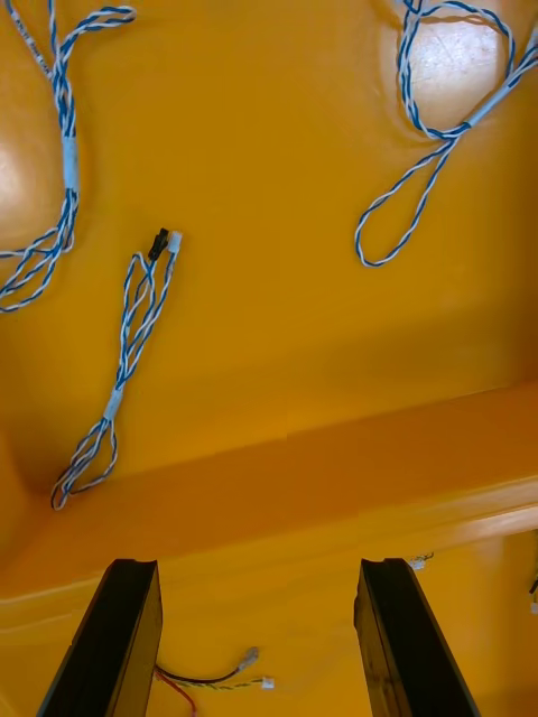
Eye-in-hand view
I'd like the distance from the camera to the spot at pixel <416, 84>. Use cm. 18.4
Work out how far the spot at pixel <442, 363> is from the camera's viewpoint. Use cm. 23.3
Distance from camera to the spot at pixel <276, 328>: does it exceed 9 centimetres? Yes
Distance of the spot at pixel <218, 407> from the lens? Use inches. 9.1
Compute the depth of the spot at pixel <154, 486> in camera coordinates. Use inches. 9.1
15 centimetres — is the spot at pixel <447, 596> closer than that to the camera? No
